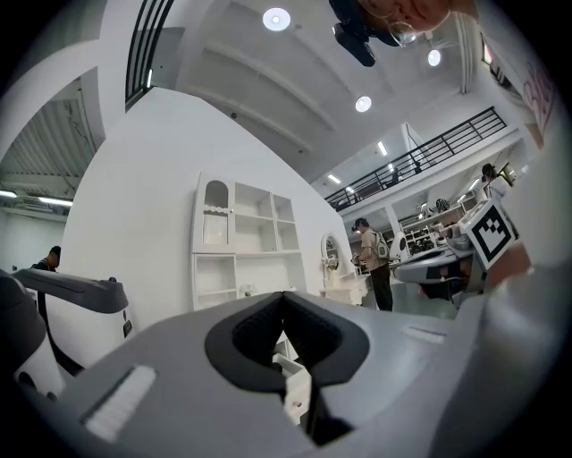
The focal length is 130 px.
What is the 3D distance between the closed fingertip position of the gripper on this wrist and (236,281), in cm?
87.4

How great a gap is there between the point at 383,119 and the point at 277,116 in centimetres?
406.5

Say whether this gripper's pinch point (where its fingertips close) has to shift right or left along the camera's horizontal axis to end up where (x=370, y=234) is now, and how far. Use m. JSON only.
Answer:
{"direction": "right", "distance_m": 1.226}

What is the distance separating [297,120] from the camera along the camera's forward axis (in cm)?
438.1

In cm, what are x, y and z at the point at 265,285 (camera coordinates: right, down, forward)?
(-15.3, 57.9, 123.6)

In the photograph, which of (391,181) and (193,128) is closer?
(193,128)

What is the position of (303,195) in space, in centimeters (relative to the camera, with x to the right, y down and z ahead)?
(36.9, -52.4, 223.5)

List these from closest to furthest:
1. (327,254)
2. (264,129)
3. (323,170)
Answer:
(327,254)
(264,129)
(323,170)

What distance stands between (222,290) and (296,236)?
34.31 inches

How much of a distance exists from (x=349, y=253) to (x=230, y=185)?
2528mm

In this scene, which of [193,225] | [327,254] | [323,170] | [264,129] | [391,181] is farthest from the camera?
[323,170]

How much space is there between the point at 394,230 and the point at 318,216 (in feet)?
9.278

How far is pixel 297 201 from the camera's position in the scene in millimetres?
2045

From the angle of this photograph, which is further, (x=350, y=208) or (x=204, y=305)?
(x=350, y=208)

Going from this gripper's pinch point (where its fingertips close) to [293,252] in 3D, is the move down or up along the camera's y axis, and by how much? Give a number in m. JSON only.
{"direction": "down", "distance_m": 0.209}

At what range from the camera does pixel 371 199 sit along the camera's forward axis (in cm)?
391.1

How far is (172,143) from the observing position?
1.061m

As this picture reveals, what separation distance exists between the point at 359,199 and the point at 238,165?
177.59 inches

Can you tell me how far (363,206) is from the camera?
4.130 metres

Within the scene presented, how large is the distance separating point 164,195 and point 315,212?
2.111m

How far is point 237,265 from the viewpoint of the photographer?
1.140 meters

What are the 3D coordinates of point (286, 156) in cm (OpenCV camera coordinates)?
(20.6, -299.9, 544.1)

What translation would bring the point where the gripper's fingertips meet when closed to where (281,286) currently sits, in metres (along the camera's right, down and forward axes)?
(-0.005, 0.586, 1.237)

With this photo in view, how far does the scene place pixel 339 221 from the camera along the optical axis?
9.238 feet

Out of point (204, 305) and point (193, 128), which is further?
point (193, 128)

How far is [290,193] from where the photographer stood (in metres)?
2.022

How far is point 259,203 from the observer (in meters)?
1.506
